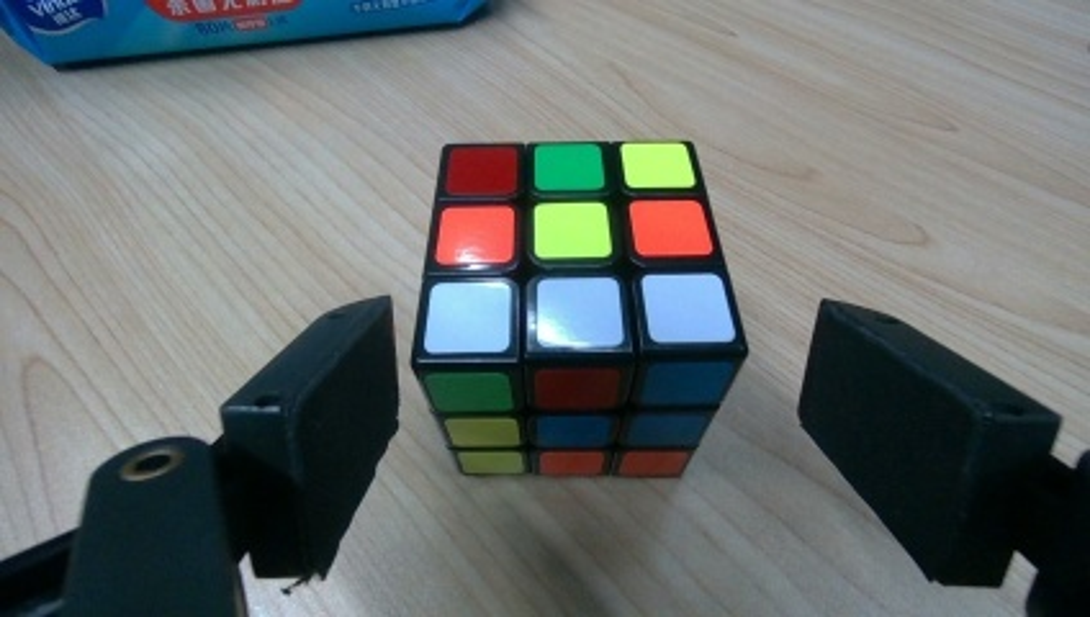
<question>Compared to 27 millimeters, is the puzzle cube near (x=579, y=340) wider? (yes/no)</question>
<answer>Yes</answer>
